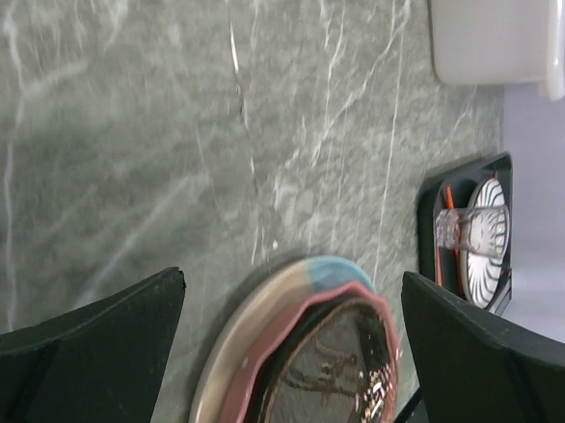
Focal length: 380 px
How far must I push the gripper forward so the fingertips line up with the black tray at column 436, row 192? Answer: about 214 mm
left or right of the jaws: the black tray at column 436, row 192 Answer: right
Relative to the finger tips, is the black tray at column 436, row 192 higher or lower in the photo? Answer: higher
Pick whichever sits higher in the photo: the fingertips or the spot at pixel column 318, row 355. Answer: the fingertips
